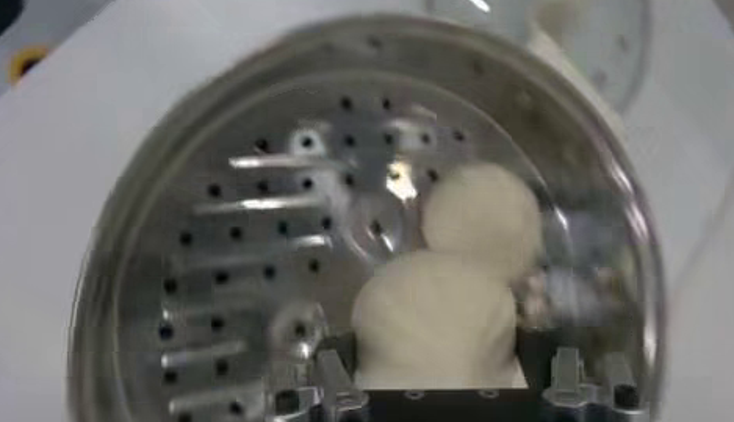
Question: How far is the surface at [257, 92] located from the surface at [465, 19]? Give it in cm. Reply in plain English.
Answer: Approximately 30.1 cm.

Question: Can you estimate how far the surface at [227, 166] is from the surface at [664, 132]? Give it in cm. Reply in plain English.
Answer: Somewhere around 52.4 cm.

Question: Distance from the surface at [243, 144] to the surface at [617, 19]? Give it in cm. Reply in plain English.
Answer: Somewhere around 48.5 cm.

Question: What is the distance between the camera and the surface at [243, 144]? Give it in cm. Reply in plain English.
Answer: The surface at [243, 144] sits about 28.6 cm away.

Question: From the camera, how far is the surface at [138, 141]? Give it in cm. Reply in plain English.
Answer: About 41.0 cm.

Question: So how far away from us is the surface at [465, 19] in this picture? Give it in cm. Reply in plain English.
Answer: 50.6 cm from the camera.

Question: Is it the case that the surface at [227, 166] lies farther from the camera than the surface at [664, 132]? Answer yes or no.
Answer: No

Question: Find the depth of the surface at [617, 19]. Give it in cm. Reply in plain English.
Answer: The surface at [617, 19] sits about 56.6 cm away.

